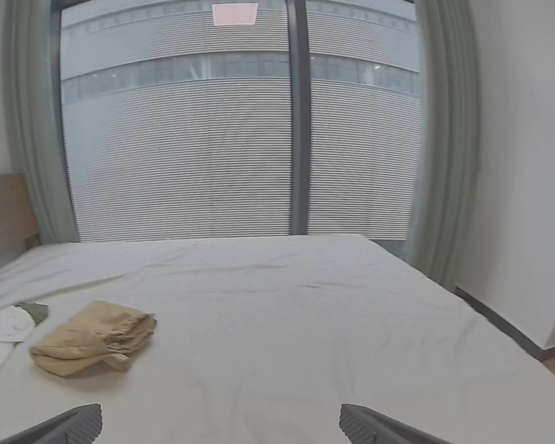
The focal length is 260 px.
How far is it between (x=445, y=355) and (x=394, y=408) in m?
0.230

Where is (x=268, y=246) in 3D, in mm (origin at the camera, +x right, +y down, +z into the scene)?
(-39, 115, 1224)

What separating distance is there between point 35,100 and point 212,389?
1.679 m

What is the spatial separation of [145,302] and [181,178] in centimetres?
94.8

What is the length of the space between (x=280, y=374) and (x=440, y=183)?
4.772 feet

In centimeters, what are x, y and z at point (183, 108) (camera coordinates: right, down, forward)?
(-50.0, -66.3, 138.2)

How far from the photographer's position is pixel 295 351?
48.8cm

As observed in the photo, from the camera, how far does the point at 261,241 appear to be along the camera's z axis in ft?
4.251

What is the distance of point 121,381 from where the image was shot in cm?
35.0

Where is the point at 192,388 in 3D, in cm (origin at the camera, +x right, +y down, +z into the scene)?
(-13.7, 27.8, 36.1)

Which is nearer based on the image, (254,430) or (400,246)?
(254,430)

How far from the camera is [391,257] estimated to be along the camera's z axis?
3.785 ft

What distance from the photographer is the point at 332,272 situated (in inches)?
36.71

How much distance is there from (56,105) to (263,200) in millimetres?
1392

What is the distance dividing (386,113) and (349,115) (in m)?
0.229

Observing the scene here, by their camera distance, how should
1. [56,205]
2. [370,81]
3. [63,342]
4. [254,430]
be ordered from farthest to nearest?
[370,81] → [56,205] → [63,342] → [254,430]

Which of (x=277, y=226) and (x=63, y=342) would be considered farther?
(x=277, y=226)

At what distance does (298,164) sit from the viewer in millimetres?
1452

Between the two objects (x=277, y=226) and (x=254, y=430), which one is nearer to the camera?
(x=254, y=430)

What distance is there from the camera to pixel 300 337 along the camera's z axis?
537 millimetres

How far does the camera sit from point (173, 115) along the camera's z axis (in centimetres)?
137.7

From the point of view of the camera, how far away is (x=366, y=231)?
157.2cm

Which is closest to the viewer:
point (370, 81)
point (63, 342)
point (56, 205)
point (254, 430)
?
point (254, 430)
